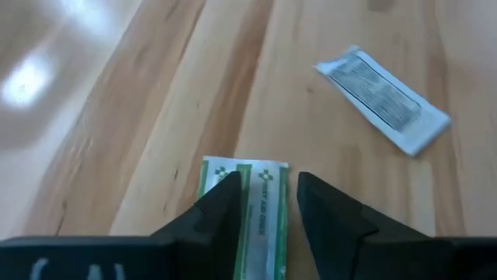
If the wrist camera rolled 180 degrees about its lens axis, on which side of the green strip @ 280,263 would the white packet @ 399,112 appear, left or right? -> left
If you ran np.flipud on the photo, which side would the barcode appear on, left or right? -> right
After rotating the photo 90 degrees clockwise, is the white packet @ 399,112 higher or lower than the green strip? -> lower
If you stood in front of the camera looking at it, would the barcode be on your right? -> no
